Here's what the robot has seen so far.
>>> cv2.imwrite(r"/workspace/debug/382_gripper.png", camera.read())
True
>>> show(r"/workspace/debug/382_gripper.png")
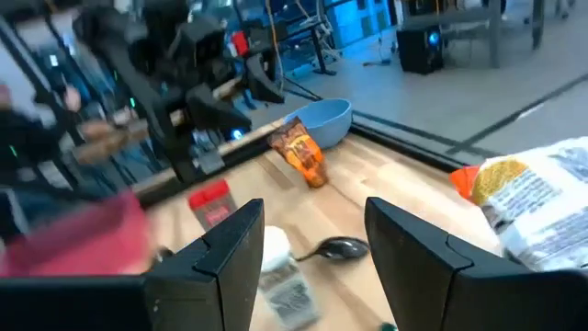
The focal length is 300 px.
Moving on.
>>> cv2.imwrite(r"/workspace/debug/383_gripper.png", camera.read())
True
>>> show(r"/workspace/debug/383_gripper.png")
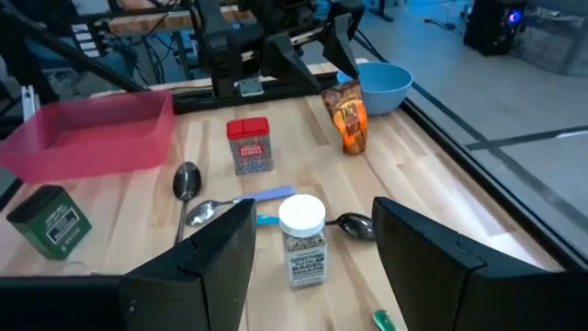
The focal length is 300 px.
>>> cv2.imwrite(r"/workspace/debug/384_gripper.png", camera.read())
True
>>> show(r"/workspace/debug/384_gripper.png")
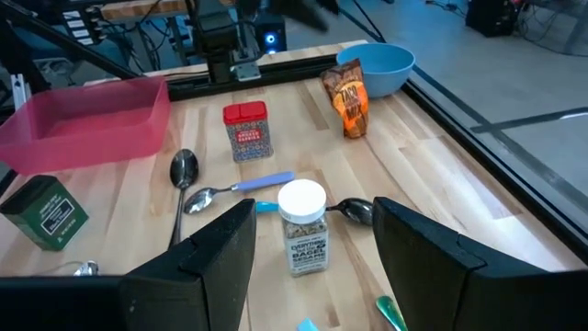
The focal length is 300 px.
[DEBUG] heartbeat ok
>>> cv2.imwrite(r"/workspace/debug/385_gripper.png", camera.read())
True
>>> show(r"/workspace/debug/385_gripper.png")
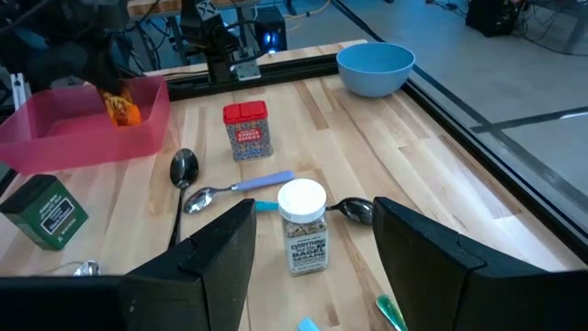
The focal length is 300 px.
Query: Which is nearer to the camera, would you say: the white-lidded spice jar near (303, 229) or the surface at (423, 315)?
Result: The surface at (423, 315)
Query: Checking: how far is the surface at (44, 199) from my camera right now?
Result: 35.6 cm
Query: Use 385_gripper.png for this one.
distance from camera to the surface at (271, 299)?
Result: 31.5 cm
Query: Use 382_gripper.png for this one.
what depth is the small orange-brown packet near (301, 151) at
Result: 51.5 cm
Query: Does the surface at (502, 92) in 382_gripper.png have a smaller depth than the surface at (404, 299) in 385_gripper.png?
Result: No
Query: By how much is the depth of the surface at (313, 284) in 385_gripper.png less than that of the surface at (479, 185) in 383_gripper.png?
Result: 12.4 cm
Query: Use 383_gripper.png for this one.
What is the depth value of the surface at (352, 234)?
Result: 37.9 cm
